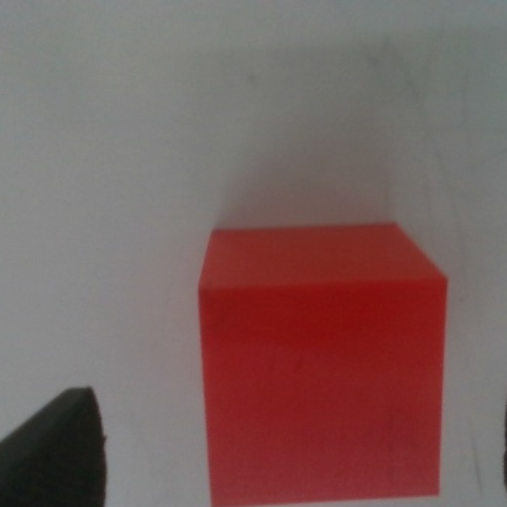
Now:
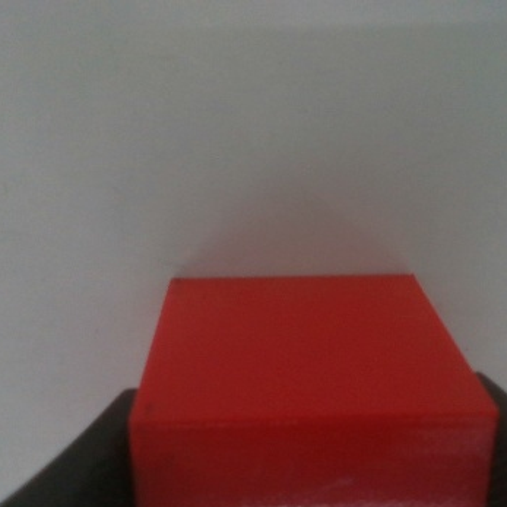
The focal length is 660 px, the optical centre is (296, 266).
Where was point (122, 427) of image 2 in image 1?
on the gripper
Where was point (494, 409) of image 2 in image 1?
on the gripper
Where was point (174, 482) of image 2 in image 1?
moved
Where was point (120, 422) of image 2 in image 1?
on the gripper
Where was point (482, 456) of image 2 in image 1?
on the gripper
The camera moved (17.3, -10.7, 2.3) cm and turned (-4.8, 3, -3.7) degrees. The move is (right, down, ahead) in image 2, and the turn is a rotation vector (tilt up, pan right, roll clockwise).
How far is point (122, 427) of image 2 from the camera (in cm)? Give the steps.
In image 1: it moves with the camera, so can't triangulate
Estimated depth ≈ 9.4 cm
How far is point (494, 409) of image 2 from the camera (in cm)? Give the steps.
In image 1: it moves with the camera, so can't triangulate
Estimated depth ≈ 9.6 cm
